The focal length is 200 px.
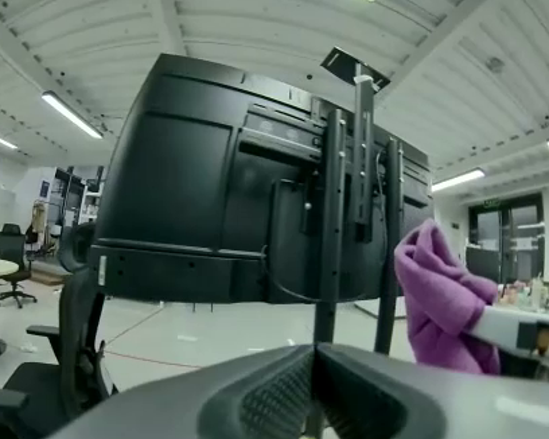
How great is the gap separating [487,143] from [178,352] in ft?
15.598

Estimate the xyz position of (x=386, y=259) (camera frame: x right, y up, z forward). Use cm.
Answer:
(30.0, -10.3, 48.4)

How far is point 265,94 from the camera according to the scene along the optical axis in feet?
1.896

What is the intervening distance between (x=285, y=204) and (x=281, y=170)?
0.334 ft

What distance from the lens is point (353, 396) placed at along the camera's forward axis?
0.209ft

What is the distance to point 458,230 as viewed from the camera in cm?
350.7

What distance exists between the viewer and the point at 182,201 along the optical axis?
1.502 feet

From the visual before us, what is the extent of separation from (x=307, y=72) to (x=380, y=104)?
78.7 cm

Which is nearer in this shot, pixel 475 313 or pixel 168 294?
pixel 475 313

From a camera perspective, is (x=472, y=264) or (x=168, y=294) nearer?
(x=168, y=294)

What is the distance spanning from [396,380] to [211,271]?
0.415m

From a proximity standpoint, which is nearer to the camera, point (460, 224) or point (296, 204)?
point (296, 204)

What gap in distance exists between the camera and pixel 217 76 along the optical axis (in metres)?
0.542

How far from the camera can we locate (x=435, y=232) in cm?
14.3

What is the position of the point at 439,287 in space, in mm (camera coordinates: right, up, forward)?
(126, -51, 120)

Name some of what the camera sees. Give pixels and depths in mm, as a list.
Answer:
- screen [197,202]: 467 mm
- cloth [440,302]: 115 mm

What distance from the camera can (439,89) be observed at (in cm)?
148.5

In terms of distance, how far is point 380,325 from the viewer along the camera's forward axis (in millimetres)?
451
